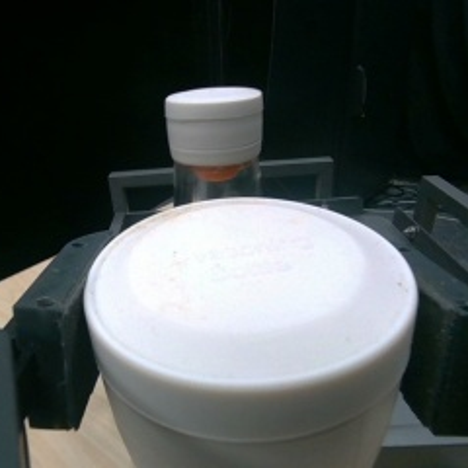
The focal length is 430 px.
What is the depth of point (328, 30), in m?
1.512
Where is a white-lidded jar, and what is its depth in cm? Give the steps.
Pixel: (252, 293)
Edge pixels: (90, 332), (410, 332)
Span in pixels = 410 - 90 = 320 px
Actual span ≈ 5.0 cm
Distance = focal length × actual span / span in pixels = 430 × 5.0 / 320 = 6.7 cm
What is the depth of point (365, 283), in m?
0.073
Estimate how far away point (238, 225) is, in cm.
9.2
